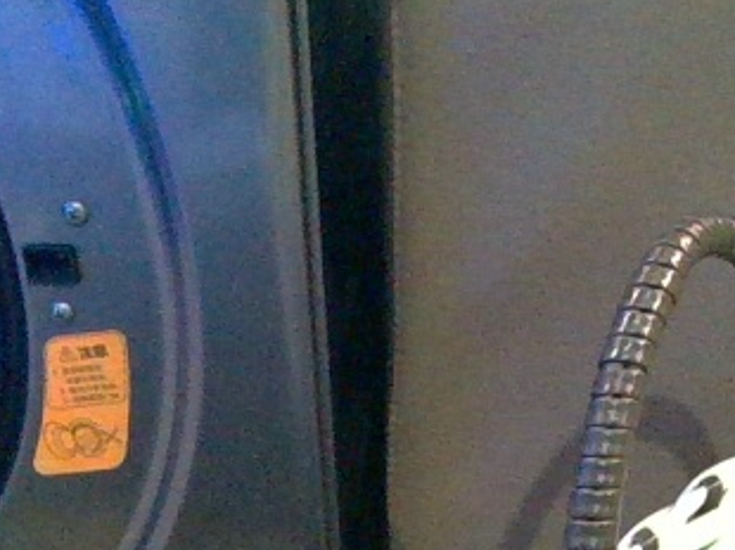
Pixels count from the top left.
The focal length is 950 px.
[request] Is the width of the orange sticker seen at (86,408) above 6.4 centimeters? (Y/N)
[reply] N
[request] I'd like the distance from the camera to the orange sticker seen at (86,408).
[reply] 34.9 centimeters
